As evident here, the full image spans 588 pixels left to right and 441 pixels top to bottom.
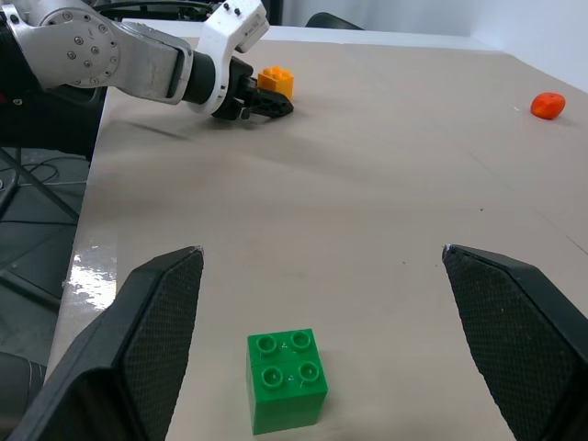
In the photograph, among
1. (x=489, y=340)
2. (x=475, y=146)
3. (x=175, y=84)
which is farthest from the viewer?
(x=475, y=146)

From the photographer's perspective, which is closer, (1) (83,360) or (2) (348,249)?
(1) (83,360)

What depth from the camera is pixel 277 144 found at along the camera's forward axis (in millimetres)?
372

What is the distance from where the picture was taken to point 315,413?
16.5 centimetres

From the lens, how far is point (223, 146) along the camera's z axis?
357 millimetres

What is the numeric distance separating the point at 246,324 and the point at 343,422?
0.236 feet

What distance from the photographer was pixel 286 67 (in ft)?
1.780

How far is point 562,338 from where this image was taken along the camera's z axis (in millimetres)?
60

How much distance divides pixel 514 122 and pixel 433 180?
23.4cm

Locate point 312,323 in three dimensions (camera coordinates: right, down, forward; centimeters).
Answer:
(1.3, 6.1, 21.4)

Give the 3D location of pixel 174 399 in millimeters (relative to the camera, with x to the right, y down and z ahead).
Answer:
(-25, 38, 77)

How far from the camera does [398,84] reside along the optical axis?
548 millimetres

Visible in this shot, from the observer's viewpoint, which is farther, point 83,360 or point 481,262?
point 481,262

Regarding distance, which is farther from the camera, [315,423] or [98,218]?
[98,218]

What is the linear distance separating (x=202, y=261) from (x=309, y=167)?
0.847ft

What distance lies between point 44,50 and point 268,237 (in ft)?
0.676

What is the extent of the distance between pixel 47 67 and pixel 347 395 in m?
0.296

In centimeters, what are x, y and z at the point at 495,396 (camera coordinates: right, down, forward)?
(4.4, 3.8, 7.8)

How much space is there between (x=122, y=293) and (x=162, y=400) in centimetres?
2.2

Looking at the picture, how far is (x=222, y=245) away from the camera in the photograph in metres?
0.256

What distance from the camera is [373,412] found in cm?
17.9

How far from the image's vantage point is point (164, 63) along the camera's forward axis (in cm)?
31.0

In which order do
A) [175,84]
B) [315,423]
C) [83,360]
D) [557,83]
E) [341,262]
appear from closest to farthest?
1. [83,360]
2. [315,423]
3. [341,262]
4. [175,84]
5. [557,83]
